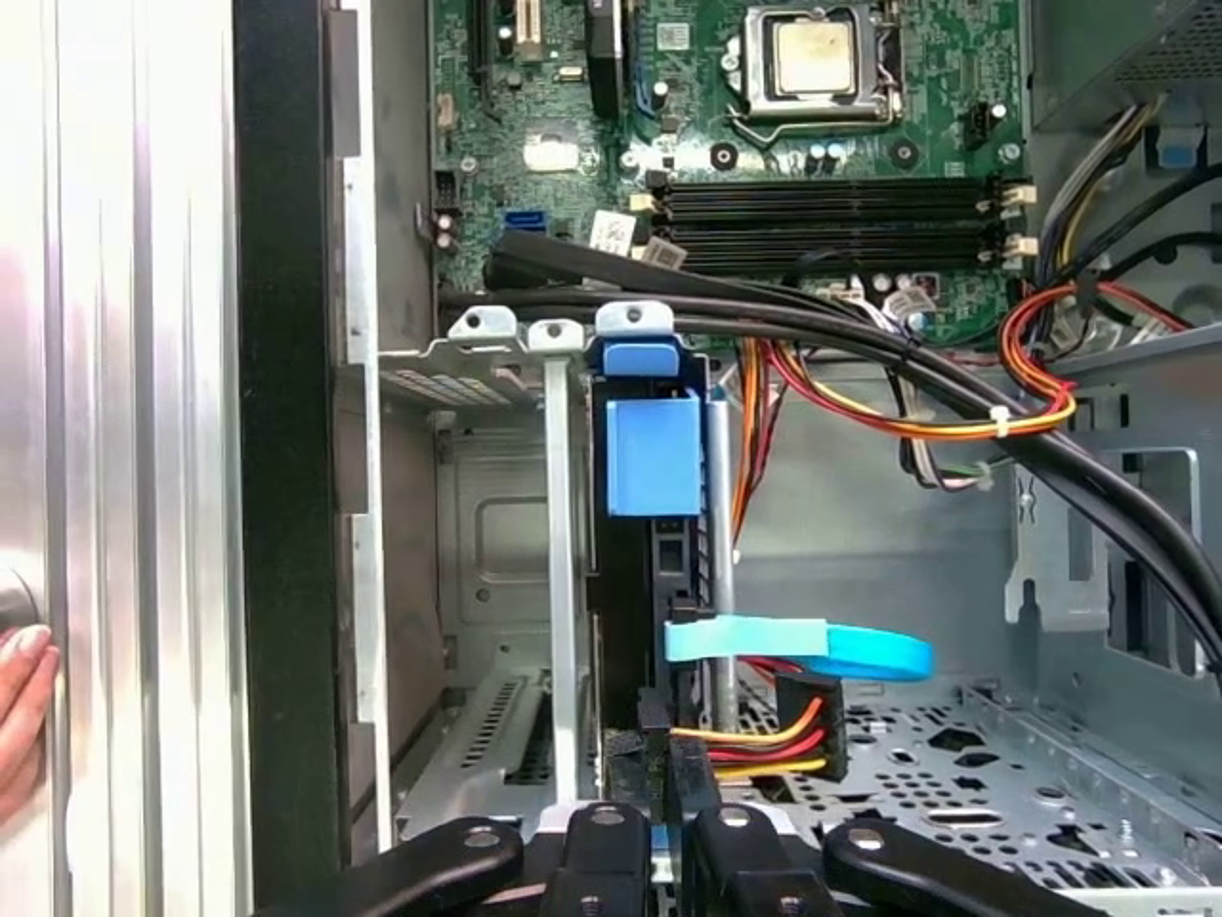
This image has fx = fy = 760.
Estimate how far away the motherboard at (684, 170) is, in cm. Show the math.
Actual size ~ 24.2 cm
Endpoints: (436, 170), (1024, 170)
Apparent size = 1024 - 436 = 588 px
Distance from the camera = focal length * actual size / apparent size = 760 * 24.2 / 588 = 31.3 cm
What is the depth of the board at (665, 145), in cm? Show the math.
Actual size ~ 24.3 cm
Endpoints: (436, 145), (1020, 145)
Apparent size = 1020 - 436 = 584 px
Distance from the camera = focal length * actual size / apparent size = 760 * 24.3 / 584 = 31.6 cm
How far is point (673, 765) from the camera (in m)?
0.139
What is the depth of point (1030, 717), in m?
0.304
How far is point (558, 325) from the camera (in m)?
0.171
